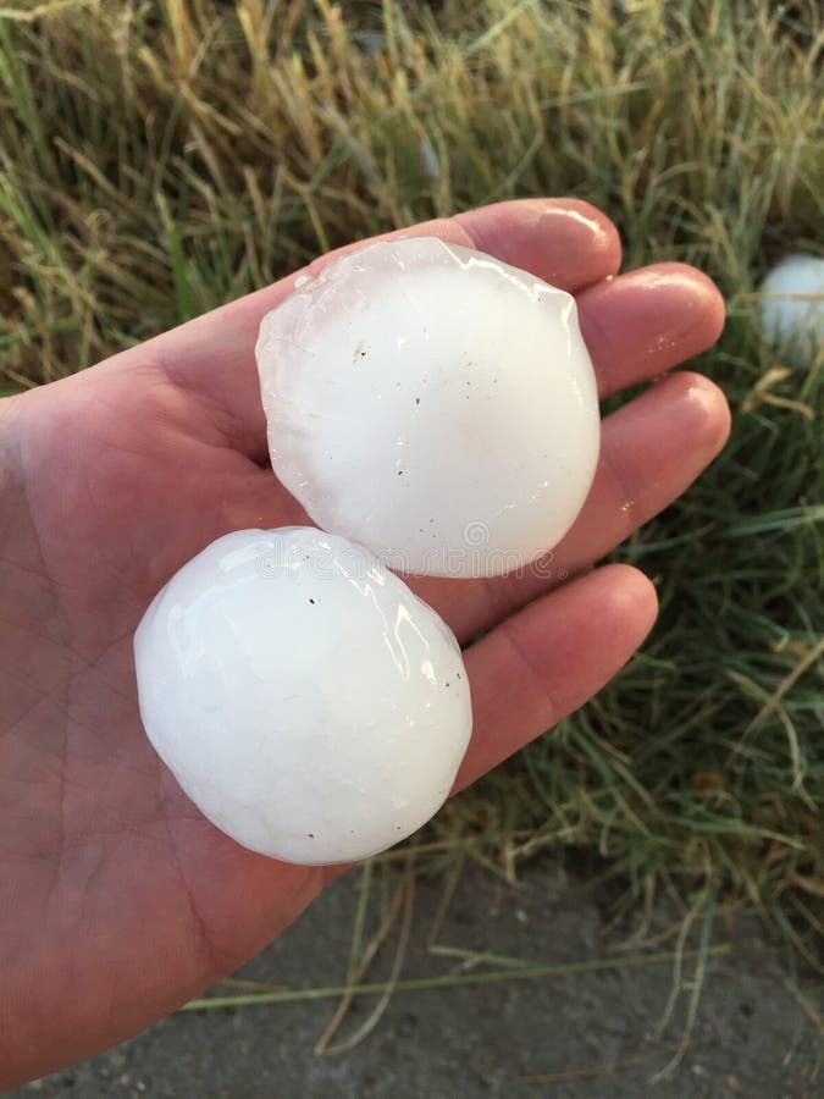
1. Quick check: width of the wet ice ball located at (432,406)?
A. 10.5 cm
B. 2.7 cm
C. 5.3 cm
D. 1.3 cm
C
